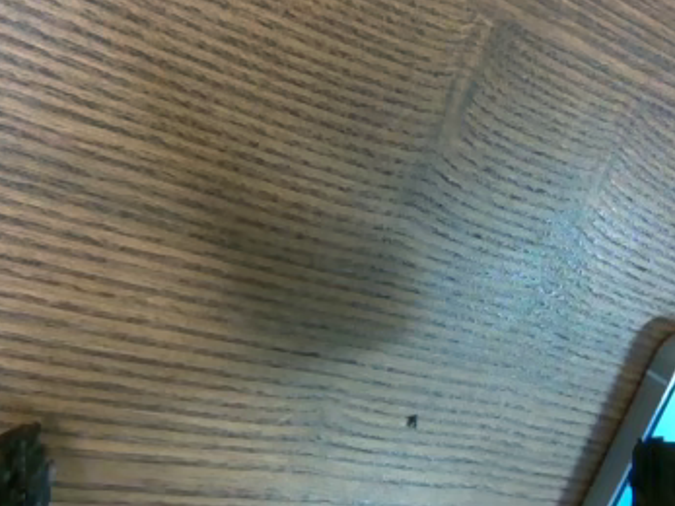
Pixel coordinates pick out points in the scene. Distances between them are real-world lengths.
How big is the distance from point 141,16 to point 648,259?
0.110m

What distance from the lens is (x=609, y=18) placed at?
11.3 centimetres

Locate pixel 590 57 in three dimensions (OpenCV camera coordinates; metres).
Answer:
(0.046, -0.036, 0.114)

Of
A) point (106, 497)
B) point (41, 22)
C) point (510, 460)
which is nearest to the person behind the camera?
point (41, 22)

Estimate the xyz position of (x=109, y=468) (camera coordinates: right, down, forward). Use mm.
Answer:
(-38, 35, 105)

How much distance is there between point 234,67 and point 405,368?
63 mm

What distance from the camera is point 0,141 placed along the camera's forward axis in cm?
8.5

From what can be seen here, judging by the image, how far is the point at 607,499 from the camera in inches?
5.64

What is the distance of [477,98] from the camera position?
108mm

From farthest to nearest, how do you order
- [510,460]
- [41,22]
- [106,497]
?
[510,460], [106,497], [41,22]

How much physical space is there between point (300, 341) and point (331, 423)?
0.061 feet

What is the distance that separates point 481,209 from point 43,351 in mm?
77

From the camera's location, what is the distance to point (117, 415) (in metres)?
0.103

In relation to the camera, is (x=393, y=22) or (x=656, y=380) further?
(x=656, y=380)

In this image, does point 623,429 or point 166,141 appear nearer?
point 166,141

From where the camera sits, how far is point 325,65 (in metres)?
0.098

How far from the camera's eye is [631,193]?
4.98 inches

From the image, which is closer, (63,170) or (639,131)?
(63,170)

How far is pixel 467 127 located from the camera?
10.9cm

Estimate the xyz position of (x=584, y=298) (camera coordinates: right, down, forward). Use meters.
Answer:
(0.052, 0.010, 0.130)

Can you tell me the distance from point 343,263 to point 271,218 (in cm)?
1.5

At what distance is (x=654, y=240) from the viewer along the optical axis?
13.3cm

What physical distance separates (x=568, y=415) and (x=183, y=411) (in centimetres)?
8.4
